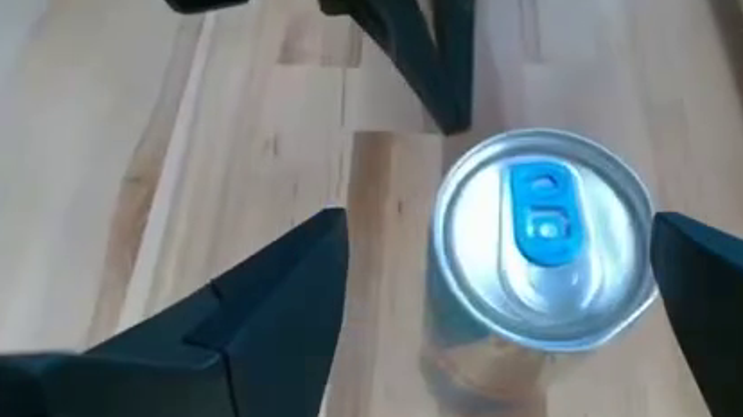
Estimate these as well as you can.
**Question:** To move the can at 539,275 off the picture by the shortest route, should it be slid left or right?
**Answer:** right

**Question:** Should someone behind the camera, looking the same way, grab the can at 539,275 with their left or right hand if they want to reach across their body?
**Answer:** left

